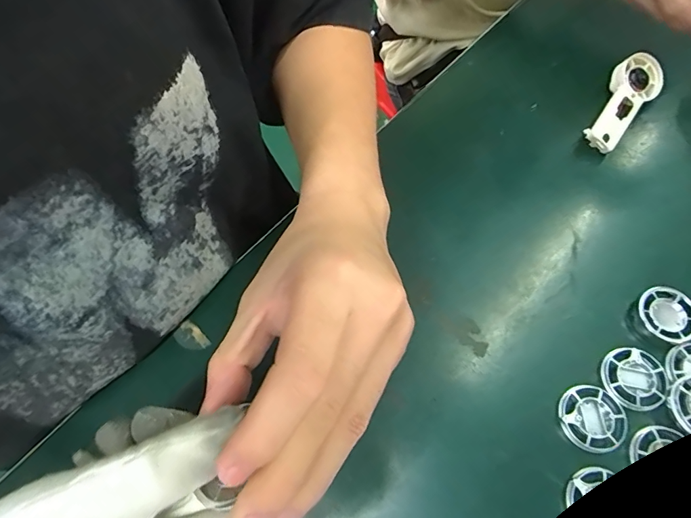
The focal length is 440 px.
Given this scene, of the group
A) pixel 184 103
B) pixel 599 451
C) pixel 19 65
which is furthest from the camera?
pixel 599 451

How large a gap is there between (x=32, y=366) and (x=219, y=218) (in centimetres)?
14.2

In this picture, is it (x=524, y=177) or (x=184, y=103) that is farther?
(x=524, y=177)

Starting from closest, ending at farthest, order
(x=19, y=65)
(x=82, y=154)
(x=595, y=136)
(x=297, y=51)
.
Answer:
(x=19, y=65)
(x=82, y=154)
(x=297, y=51)
(x=595, y=136)

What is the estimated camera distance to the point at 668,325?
293 millimetres

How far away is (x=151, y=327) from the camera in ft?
0.922

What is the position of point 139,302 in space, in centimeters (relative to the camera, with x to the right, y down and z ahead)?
(-12.7, 2.7, 26.9)

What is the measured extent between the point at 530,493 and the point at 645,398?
96 millimetres

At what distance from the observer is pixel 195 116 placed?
234 mm

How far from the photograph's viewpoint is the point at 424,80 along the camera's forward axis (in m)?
0.632

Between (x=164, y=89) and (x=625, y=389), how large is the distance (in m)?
0.319

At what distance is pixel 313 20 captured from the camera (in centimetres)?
31.0

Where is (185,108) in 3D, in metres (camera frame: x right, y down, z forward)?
(-0.082, -0.077, 0.225)

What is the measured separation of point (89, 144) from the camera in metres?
0.191

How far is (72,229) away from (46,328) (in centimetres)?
5.2

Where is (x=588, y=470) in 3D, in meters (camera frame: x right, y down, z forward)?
(0.145, 0.126, 0.260)

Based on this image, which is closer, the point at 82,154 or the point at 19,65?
the point at 19,65

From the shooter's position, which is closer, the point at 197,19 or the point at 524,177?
the point at 197,19

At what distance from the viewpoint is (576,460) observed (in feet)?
0.879

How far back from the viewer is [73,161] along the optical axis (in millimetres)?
191

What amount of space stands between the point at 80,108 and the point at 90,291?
10.2cm

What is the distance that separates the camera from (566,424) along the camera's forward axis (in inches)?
10.66

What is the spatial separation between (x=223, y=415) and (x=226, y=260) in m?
0.171
